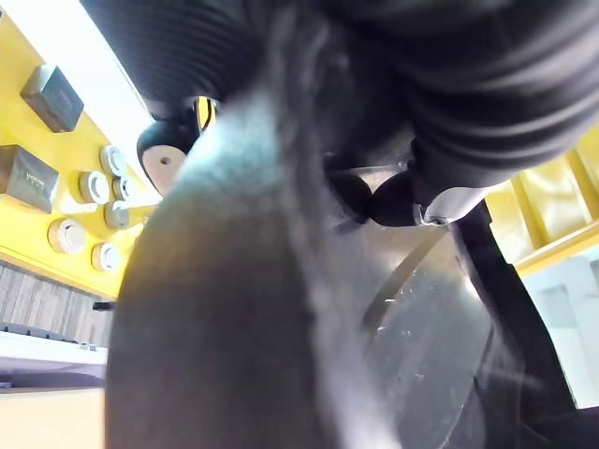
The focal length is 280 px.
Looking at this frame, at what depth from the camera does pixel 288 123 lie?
0.268 ft

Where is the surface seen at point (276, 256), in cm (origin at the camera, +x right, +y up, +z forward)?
(-0.7, -0.6, 7.2)

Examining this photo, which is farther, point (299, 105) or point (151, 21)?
point (299, 105)

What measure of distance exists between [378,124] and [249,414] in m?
0.084

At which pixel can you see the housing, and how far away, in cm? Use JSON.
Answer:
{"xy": [234, 309], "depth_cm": 7.1}

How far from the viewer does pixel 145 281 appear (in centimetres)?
7.5

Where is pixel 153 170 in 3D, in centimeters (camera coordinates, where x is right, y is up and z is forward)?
(-5.3, 2.3, 10.1)

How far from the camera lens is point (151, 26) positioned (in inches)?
2.41

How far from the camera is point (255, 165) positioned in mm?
76

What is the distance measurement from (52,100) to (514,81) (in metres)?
0.876

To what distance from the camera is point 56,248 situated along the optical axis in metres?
0.667

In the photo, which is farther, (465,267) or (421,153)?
(465,267)

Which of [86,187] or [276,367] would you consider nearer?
[276,367]

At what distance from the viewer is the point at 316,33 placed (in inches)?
2.79

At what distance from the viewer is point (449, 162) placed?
7.2 cm

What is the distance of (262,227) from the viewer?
0.073 m

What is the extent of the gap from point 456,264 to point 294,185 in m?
0.149

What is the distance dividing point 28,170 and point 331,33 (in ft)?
2.460
